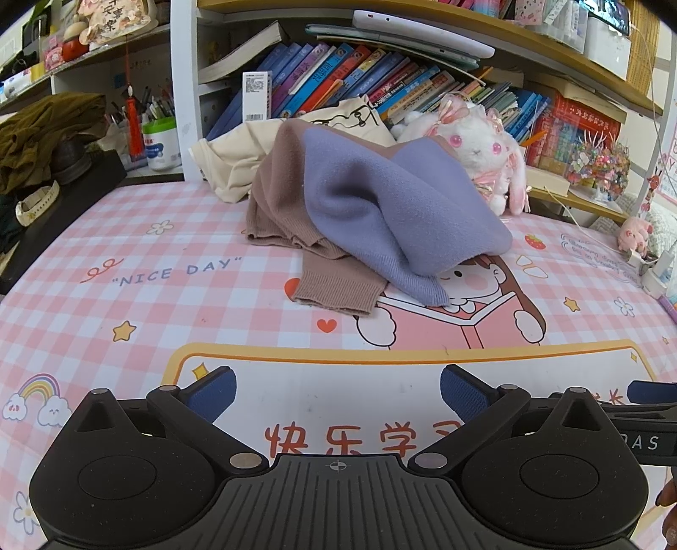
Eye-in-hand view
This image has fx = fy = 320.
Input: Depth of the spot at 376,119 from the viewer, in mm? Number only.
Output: 458
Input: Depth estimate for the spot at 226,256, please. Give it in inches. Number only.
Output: 13
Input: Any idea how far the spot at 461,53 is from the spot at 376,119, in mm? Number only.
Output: 183
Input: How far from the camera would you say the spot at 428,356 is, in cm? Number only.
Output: 25
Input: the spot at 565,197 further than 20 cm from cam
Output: Yes.
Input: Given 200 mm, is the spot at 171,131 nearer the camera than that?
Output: No.
